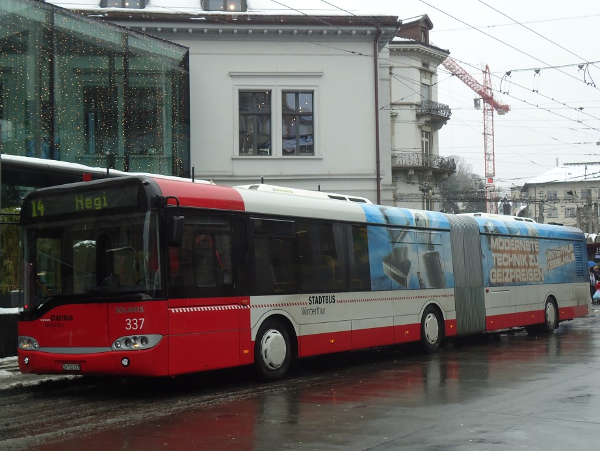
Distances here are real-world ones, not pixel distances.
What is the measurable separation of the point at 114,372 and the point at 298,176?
2119 centimetres

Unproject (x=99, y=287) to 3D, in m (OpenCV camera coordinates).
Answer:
(-2.63, 0.82, 11.05)

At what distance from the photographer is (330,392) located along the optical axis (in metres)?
11.6

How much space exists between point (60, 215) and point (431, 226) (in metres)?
9.06

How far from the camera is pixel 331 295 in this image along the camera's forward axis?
47.1ft

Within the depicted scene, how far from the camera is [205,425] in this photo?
8932 mm

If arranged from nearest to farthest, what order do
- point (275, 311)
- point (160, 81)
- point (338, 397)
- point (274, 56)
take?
point (338, 397), point (275, 311), point (160, 81), point (274, 56)

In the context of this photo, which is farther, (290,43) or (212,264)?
(290,43)

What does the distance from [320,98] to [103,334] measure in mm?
22244

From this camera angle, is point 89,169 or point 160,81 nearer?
point 89,169

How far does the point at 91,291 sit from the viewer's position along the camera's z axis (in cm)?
1108

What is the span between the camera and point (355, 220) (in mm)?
15433

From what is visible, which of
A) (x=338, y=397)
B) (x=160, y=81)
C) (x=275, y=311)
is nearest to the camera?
(x=338, y=397)

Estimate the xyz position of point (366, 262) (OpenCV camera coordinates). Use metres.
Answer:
(1.23, 0.68, 15.58)

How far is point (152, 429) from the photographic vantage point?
342 inches

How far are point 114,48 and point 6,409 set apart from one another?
16318mm

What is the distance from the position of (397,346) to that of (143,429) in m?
11.4

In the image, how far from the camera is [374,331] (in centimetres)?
1553

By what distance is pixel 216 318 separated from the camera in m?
11.7

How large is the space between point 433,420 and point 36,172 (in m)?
15.6

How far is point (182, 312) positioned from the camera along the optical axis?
36.5ft

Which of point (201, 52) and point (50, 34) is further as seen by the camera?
point (201, 52)

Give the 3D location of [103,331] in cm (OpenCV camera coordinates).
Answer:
(-254, 137, 1092)
